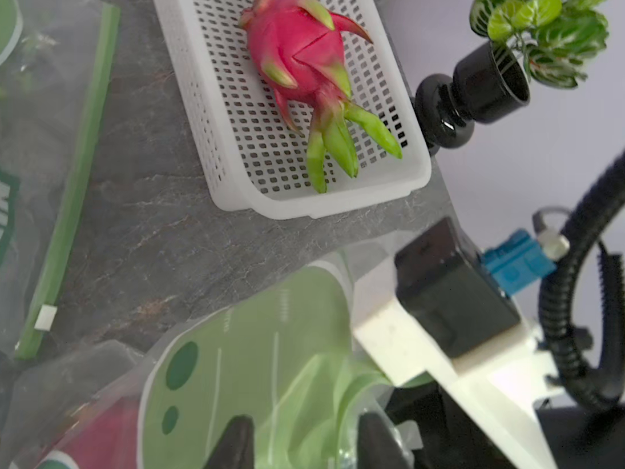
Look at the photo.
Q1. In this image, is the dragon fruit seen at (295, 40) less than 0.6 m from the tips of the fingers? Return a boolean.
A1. True

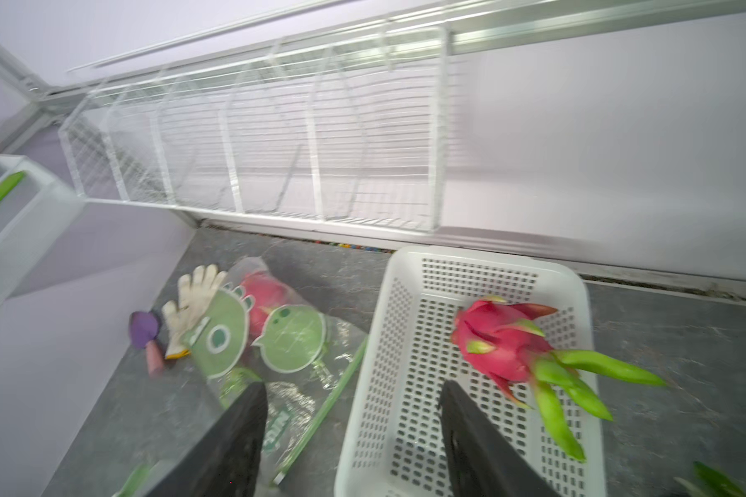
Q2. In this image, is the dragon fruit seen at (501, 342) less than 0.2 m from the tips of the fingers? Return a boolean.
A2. False

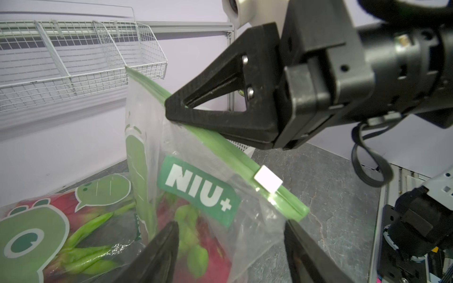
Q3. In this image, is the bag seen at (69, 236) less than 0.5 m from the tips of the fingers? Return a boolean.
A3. True

